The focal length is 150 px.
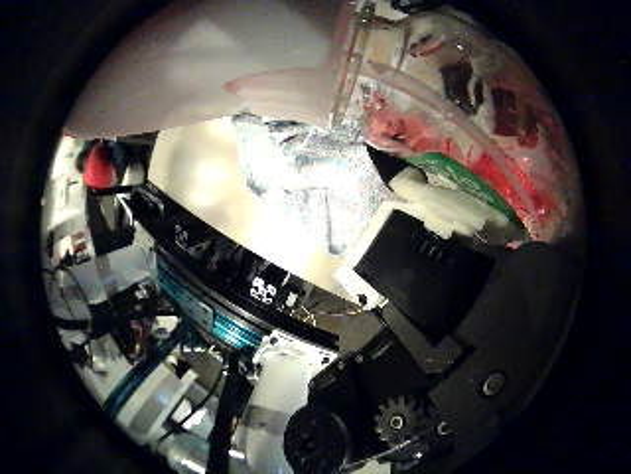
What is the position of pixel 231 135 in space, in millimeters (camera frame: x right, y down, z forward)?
(-156, -185, 226)

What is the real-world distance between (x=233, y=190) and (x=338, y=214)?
192 millimetres

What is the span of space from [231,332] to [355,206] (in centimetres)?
36.8

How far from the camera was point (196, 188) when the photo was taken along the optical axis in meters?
0.26

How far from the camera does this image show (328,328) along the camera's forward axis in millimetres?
1114

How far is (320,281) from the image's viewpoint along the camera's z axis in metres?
0.26

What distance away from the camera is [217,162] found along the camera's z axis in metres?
0.24

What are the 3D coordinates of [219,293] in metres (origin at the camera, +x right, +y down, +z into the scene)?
(-0.184, 0.116, 0.248)

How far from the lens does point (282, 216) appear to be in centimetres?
24.3

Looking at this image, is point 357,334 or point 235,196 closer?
point 235,196

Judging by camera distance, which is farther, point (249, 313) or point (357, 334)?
point (357, 334)

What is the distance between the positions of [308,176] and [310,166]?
0.050ft

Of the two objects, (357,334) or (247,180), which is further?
(357,334)

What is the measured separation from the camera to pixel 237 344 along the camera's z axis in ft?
0.90

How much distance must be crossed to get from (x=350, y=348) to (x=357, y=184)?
1.49 meters

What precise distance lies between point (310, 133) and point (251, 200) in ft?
0.48

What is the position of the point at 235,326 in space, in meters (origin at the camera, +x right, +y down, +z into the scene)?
(-0.172, 0.204, 0.269)

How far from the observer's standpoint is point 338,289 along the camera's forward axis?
261mm

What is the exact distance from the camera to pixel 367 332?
107.5 centimetres

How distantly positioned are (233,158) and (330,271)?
269 millimetres

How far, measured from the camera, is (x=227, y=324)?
0.27 metres
